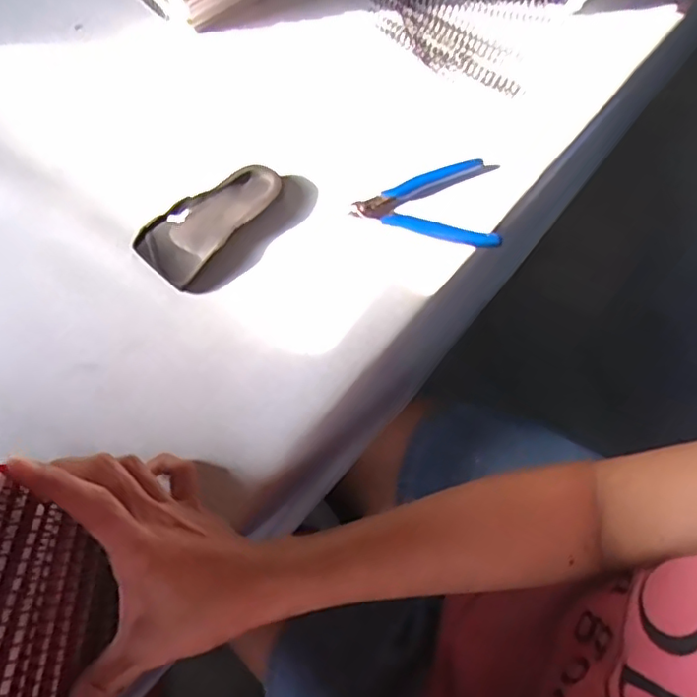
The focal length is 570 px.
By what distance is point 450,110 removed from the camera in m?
0.55

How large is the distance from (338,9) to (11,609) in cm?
54.9

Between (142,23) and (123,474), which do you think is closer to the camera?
(123,474)

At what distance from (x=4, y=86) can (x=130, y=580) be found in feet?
1.45

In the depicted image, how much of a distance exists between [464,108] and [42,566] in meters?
0.50

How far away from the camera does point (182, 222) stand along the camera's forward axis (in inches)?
17.08

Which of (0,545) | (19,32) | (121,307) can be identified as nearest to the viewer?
(0,545)

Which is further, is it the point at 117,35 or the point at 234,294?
the point at 117,35

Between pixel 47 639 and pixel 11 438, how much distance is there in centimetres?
15.5

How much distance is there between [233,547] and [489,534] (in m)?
0.14

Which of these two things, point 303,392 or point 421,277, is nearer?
point 303,392

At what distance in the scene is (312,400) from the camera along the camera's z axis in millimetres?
384

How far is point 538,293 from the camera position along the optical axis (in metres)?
1.38

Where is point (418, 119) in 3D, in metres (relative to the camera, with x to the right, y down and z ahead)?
(0.071, -0.230, 0.573)

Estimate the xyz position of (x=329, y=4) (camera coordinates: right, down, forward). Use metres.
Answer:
(-0.019, -0.332, 0.551)

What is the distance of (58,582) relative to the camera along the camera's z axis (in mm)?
277

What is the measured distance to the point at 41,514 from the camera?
0.26 m

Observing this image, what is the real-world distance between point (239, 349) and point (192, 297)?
56mm

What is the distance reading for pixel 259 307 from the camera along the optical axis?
0.41m

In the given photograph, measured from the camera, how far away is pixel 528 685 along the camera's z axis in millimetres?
362

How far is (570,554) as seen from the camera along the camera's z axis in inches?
12.53

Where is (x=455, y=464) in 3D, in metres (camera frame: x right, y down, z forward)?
(0.096, 0.103, 0.511)

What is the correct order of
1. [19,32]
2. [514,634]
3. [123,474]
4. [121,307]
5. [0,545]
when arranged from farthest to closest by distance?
[19,32]
[121,307]
[514,634]
[123,474]
[0,545]
